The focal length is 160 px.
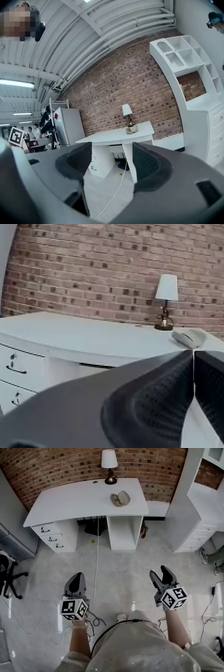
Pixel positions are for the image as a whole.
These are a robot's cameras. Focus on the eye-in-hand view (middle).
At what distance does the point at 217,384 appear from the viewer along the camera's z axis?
0.082 m

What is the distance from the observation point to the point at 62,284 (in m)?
1.229

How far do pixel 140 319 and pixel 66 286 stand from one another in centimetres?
58.8

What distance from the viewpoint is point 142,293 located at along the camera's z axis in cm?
115.7

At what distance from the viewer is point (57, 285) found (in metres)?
1.236

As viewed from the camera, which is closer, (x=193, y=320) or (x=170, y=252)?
(x=170, y=252)

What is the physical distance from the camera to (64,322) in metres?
1.059

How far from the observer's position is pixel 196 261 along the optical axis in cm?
102.7

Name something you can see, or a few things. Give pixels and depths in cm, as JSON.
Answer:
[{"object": "case", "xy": [188, 339], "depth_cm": 68.7}]

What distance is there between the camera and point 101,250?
112.3 centimetres

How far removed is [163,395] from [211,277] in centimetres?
128.9

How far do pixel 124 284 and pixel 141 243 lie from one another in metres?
0.332

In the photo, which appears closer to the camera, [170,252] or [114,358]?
[114,358]

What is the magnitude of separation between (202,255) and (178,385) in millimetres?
1277

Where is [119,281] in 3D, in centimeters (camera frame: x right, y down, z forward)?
(4.1, -38.6, 115.8)

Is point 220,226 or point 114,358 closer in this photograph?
point 114,358

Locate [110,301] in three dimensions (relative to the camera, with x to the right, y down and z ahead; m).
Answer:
(-0.018, -0.243, 1.205)

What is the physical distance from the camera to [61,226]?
1.129 m
